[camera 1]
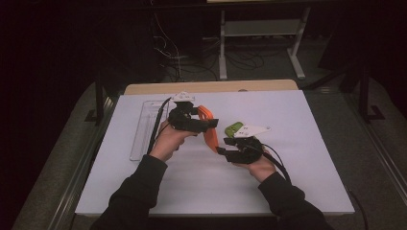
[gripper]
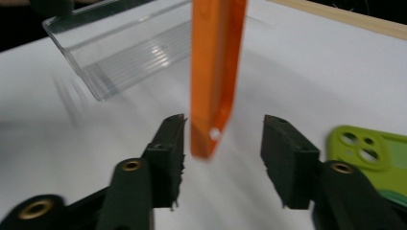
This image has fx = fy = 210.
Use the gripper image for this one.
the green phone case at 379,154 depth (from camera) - 16 cm
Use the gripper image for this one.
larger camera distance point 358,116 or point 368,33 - point 368,33
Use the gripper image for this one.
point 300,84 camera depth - 24 cm
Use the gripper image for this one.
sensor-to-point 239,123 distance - 21 cm
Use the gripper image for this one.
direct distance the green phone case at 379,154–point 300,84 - 11 cm
